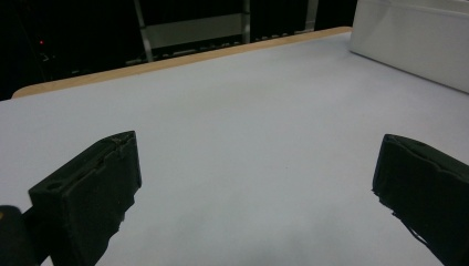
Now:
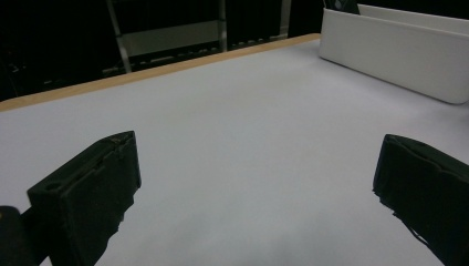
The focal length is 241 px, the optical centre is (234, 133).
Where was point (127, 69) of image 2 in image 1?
[150, 60]
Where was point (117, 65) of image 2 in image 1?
[140, 57]
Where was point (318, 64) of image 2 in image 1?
[347, 59]
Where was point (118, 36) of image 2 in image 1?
[142, 27]
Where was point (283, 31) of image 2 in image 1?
[309, 26]
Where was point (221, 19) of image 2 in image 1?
[245, 12]
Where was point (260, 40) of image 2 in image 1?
[284, 34]
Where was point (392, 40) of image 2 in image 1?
[438, 31]
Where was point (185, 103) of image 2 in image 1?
[201, 95]
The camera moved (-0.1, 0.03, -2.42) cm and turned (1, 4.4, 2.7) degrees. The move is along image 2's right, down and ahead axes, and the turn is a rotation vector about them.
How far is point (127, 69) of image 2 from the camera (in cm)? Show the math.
In image 1: (150, 60)
Lens distortion: small
With the camera's turn undone = (150, 60) rotated by (-1, -4.4, -2.7) degrees = (126, 67)
Parallax in y = 67 - 69 = -2 px, too small to triangulate
Estimated depth ~ 160.7 cm
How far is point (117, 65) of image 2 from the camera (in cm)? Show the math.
In image 1: (140, 57)
Lens distortion: small
With the camera's turn undone = (140, 57) rotated by (-1, -4.4, -2.7) degrees = (115, 64)
Parallax in x = 115 - 117 = -2 px, too small to triangulate
Estimated depth ~ 171.9 cm
